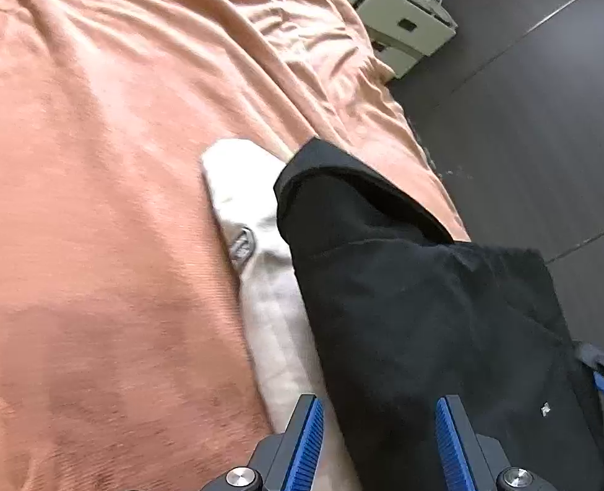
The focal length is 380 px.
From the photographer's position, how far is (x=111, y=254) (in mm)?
205

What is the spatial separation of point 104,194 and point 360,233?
0.165m

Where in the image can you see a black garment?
(424,309)

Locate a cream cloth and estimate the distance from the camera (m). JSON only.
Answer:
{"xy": [263, 272], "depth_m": 0.209}

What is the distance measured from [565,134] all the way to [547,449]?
108.7 cm

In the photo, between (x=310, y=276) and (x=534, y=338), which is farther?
(x=534, y=338)

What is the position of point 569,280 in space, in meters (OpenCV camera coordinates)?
(0.771, 0.079, 0.912)

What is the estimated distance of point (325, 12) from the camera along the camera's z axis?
1.729 ft

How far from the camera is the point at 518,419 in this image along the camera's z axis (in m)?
0.162

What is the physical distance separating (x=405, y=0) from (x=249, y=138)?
105.6cm

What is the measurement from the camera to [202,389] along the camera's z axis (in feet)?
0.626

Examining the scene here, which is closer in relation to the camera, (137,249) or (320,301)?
(320,301)

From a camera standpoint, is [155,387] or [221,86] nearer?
[155,387]

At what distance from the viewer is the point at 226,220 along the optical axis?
0.224 m

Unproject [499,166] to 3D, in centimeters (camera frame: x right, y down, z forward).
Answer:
(61.8, -27.4, 110.0)

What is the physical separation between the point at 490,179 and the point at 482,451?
1.227 m

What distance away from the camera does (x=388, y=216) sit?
180 mm

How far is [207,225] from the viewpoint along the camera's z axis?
0.789 feet

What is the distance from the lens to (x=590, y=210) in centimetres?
86.2

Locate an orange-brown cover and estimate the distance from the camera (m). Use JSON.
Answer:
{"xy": [65, 155], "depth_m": 0.220}
